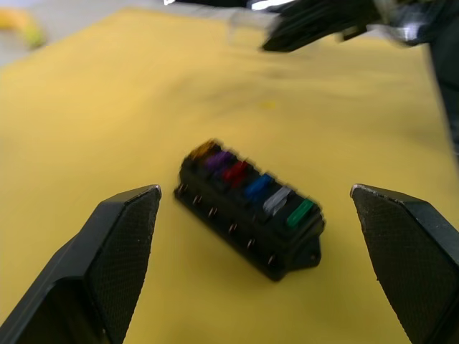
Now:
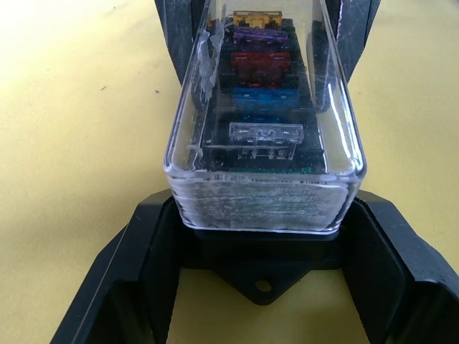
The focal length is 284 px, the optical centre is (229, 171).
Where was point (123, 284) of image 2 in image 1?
on the gripper
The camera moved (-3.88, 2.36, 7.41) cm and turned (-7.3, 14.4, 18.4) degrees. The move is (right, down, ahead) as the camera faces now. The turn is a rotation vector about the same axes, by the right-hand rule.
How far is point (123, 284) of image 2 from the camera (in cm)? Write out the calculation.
Match in image 1: it moves with the camera, so can't triangulate
Depth: about 5.7 cm
